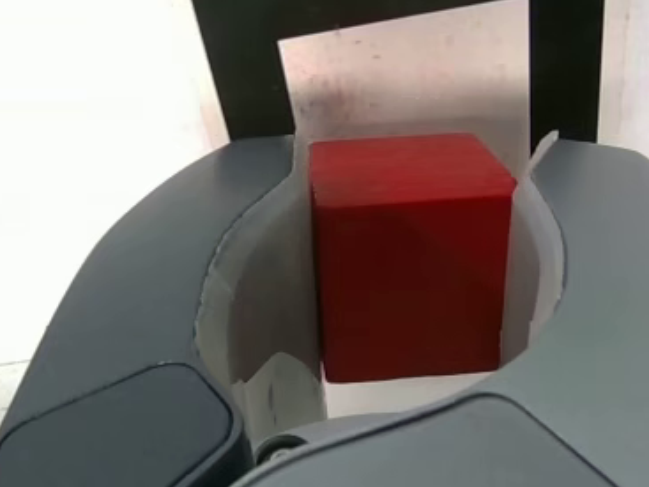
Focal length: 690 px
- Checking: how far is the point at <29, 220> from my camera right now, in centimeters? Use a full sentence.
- The camera sees the point at <29, 220> at a depth of 19.4 centimeters.
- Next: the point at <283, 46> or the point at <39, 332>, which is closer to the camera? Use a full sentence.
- The nearer to the camera, of the point at <283, 46> and the point at <39, 332>, is the point at <283, 46>.
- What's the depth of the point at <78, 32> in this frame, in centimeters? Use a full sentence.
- The distance from the camera to the point at <78, 32> is 16.3 centimeters.
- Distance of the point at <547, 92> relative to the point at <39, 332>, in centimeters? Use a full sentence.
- The estimated distance from the point at <547, 92> to the point at <39, 332> is 16.8 centimeters.
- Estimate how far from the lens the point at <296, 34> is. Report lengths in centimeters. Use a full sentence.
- Looking through the camera, the point at <296, 34> is about 16.5 centimeters away.
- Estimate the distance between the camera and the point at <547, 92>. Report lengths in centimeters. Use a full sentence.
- From the lens, the point at <547, 92> is about 17.8 centimeters away.
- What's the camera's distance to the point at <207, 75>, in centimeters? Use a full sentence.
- The image puts the point at <207, 75> at a depth of 17.1 centimeters.
